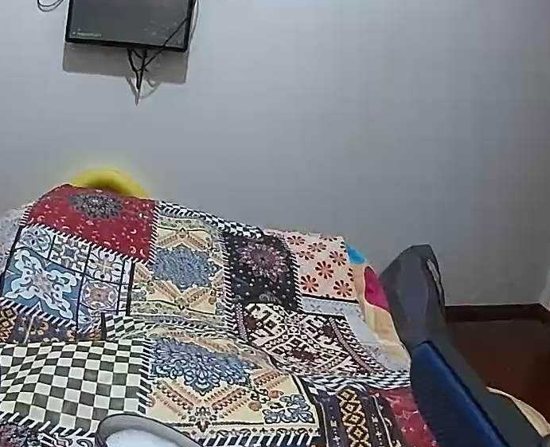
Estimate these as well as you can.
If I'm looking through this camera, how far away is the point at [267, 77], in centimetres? ~161.5 centimetres
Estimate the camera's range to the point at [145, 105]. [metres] ~1.553 metres
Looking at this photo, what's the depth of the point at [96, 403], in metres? ~0.432 metres
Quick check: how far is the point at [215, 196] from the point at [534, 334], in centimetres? ~165.8 centimetres
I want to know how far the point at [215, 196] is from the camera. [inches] ~67.4 inches
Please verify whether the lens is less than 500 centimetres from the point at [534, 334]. Yes
